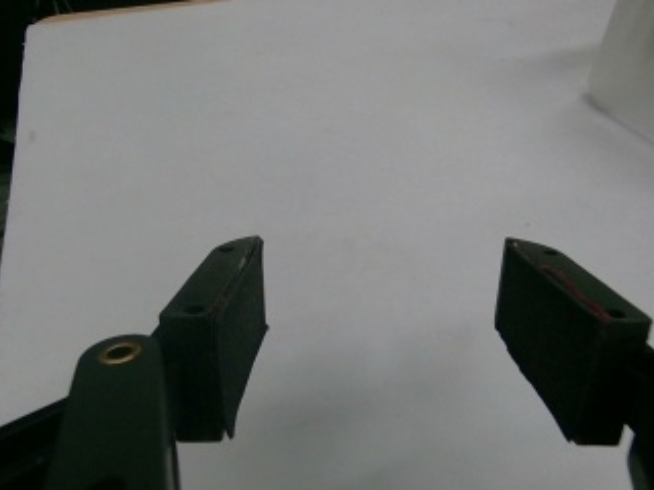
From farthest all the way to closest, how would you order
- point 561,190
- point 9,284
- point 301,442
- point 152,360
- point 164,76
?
1. point 164,76
2. point 561,190
3. point 9,284
4. point 301,442
5. point 152,360

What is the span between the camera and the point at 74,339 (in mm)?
175

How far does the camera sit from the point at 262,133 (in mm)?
261

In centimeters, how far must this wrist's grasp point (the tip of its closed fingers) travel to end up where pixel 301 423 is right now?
6.9

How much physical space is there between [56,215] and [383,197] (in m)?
0.162

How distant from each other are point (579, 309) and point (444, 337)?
10.2 centimetres

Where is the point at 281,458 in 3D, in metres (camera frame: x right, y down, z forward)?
(-0.015, 0.069, 0.144)

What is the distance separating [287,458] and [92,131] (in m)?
0.221

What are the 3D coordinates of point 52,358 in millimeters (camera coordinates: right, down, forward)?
(-104, 43, 170)

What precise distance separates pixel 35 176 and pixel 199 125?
0.298ft

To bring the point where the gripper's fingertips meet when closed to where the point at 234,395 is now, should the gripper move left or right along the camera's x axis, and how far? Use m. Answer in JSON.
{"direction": "left", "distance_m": 0.029}

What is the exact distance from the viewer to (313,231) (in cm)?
21.0

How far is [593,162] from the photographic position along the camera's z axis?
0.809 feet

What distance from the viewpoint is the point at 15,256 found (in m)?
0.204

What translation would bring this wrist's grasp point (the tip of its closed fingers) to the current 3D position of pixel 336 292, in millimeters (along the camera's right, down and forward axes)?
(-9, 13, 74)

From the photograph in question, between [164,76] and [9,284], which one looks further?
[164,76]

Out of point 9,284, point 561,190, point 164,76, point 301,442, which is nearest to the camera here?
point 301,442

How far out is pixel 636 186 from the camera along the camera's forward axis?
0.234 m

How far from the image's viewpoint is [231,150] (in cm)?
25.2

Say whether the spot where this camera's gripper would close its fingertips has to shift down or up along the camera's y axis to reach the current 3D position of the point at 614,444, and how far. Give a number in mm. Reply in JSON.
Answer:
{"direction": "down", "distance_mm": 27}

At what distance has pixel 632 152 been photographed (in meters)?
0.254

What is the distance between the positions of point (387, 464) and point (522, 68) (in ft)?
0.966

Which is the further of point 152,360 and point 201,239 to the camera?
point 201,239

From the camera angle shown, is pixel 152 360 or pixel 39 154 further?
pixel 39 154

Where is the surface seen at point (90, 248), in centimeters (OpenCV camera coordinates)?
(-10.8, 0.1, 20.5)

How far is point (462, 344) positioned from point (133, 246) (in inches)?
5.92

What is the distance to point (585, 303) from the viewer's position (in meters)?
0.073
